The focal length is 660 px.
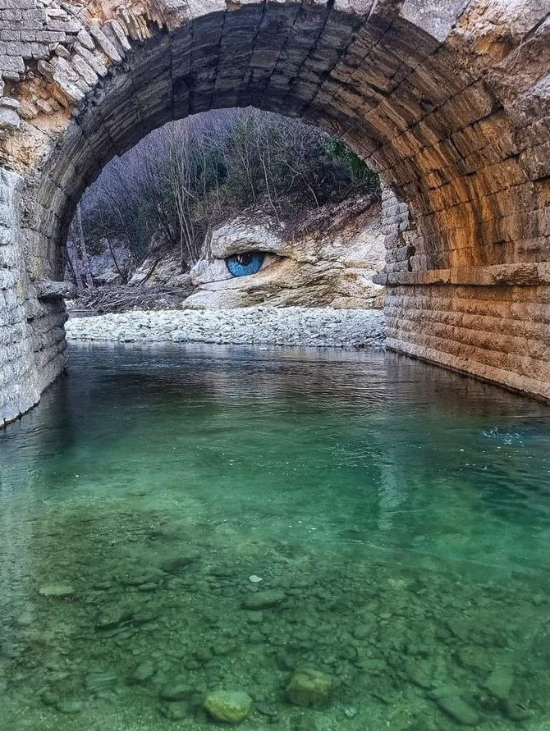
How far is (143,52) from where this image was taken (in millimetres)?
7008

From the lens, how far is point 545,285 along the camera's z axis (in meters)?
6.98

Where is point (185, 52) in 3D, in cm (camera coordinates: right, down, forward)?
(-102, -361, 767)

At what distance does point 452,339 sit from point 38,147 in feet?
20.6

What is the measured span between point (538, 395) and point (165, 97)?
6.26 meters

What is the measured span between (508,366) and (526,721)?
21.2ft

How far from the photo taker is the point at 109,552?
339 cm

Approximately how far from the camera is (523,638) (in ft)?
8.07

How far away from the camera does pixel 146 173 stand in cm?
3158

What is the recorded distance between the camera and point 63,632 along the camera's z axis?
2.60m

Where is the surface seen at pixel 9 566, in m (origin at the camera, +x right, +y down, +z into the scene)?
(-1.27, 0.97, 3.25)

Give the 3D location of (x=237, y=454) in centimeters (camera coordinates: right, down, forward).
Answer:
(-29, 71, 531)

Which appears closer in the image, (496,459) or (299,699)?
(299,699)

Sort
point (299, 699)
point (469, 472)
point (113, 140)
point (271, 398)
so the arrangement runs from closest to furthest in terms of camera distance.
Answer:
point (299, 699) → point (469, 472) → point (271, 398) → point (113, 140)

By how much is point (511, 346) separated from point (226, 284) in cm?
1578

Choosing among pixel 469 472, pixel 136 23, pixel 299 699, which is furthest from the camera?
pixel 136 23

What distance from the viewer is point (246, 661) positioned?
2372 mm

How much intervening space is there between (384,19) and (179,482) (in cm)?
522

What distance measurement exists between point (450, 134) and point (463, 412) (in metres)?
3.70

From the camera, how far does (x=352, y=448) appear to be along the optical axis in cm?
545

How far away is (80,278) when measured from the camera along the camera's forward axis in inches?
1288
